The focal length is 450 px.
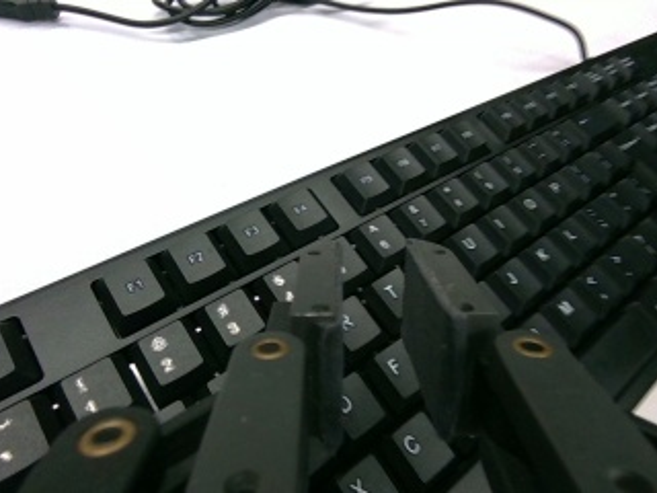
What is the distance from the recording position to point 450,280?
8.5 centimetres

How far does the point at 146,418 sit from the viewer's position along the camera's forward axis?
0.199 feet

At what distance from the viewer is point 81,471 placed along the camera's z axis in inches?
2.04

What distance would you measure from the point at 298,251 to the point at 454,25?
0.715ft

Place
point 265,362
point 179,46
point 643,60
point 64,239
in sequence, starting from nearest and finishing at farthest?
point 265,362, point 64,239, point 179,46, point 643,60

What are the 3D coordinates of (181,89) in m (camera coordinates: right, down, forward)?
(-0.067, -0.071, 0.203)

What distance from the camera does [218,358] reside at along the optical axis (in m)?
0.124

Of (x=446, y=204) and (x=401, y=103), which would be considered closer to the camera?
(x=446, y=204)

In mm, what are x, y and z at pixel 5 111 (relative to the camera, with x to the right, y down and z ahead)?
(-128, -53, 177)

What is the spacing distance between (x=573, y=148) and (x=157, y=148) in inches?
7.18

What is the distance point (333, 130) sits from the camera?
208mm

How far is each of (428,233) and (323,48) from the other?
5.45 inches

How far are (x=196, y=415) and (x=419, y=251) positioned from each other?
5.5cm

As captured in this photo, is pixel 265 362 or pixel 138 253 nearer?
pixel 265 362

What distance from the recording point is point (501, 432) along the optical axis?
0.068 m

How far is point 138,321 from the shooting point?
123 mm

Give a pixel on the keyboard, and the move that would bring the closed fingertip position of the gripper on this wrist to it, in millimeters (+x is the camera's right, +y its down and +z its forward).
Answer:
(477, 235), offset (42, -12, 47)

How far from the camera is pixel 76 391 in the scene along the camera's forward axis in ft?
0.357
